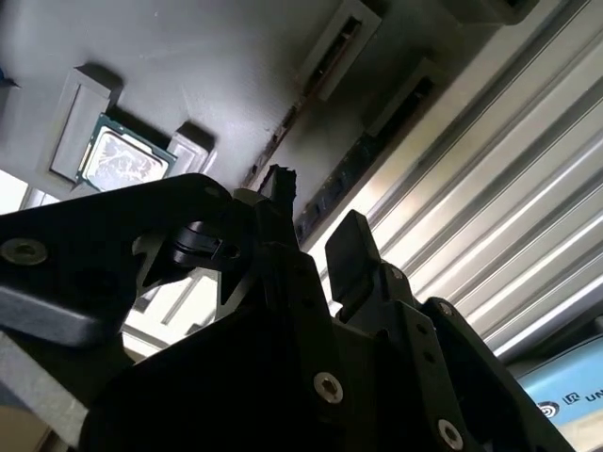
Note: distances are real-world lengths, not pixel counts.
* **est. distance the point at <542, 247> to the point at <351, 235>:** 0.143 m.
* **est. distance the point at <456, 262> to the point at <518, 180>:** 0.057 m.
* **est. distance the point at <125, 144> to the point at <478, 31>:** 0.162 m.
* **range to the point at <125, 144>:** 0.168 m.
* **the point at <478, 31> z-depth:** 0.158 m.
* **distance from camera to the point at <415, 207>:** 0.202 m.
